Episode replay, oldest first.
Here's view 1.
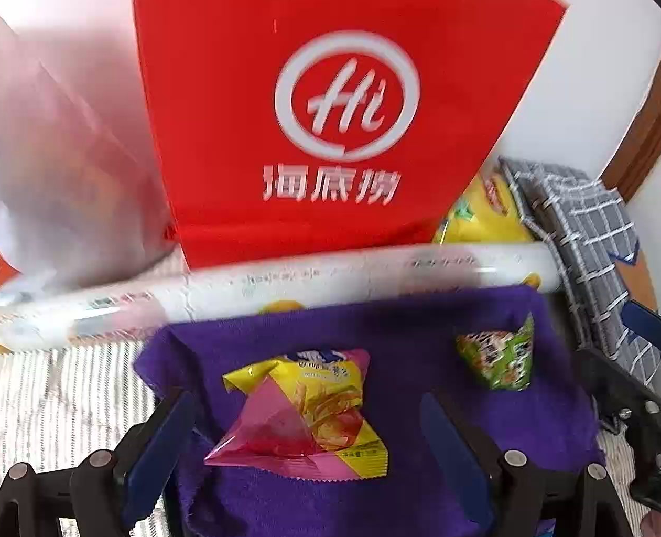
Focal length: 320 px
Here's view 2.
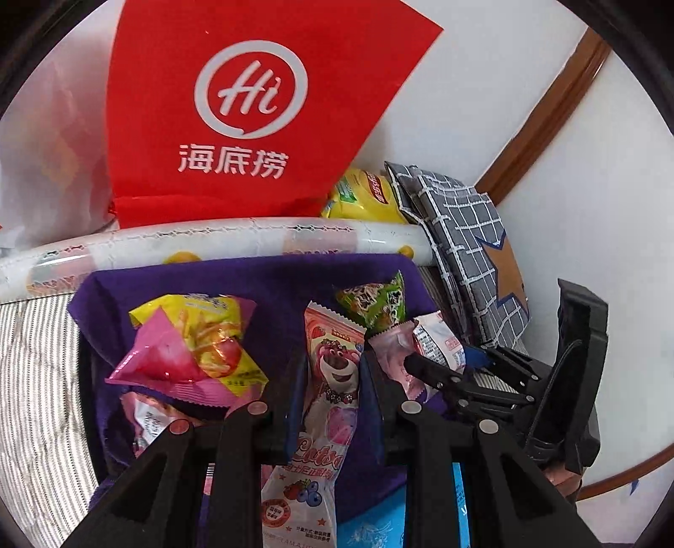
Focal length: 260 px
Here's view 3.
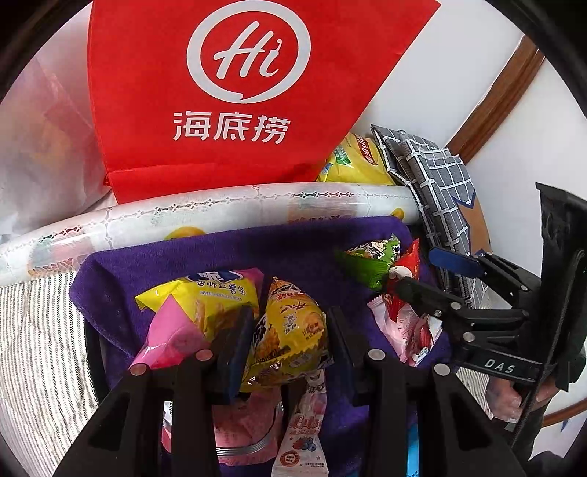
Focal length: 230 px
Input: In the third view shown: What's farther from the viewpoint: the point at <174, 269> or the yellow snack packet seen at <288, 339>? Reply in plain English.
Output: The point at <174, 269> is deeper.
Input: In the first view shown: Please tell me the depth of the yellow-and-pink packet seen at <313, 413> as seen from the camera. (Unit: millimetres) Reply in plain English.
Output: Roughly 150 mm.
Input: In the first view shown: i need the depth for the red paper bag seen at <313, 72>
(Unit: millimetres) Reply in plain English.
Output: Roughly 149 mm.
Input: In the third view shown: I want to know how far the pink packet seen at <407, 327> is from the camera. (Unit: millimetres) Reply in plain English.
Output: 189 mm.
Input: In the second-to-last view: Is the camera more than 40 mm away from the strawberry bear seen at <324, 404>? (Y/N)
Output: Y
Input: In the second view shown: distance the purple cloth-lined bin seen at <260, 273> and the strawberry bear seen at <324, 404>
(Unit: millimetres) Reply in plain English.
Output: It comes to 141 mm.
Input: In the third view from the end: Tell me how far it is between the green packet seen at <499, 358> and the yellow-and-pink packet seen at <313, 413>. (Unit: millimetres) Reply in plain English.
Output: Around 145 mm.
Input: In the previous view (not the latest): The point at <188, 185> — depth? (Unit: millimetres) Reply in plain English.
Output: Estimated at 187 mm.
